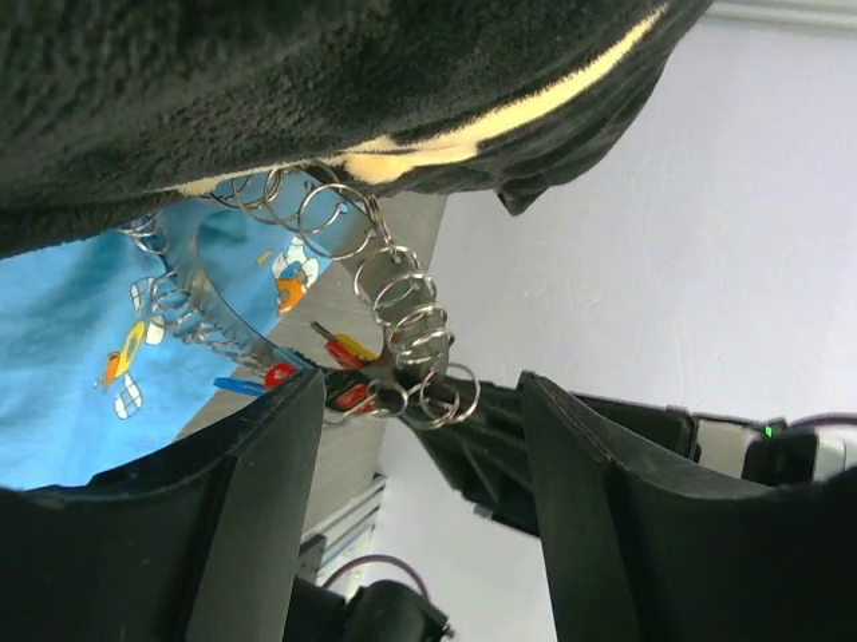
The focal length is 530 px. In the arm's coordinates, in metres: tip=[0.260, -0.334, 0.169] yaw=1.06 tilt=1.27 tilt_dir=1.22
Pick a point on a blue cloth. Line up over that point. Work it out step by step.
Blue cloth: at (99, 388)
Going straight down, the gripper lands at: (18, 281)
Error right in the image ≈ -0.004 m
Error up in the image ≈ -0.046 m
Image right, in the arm's axes = (cos(yaw), sin(yaw)) = (cos(1.06), sin(1.06)) = (0.489, 0.872)
Image up, in the arm's axes = (-sin(yaw), cos(yaw)) = (-0.872, 0.489)
Move = error right × image right + error up × image up = -0.004 × (0.489, 0.872) + (-0.046) × (-0.872, 0.489) = (0.038, -0.026) m
New position = tip + move = (0.260, -0.334) + (0.038, -0.026) = (0.298, -0.360) m
Distance to move = √(0.038² + (-0.026)²) = 0.046 m
Already lined up (within 0.02 m)? 0.046 ≥ 0.02, so no
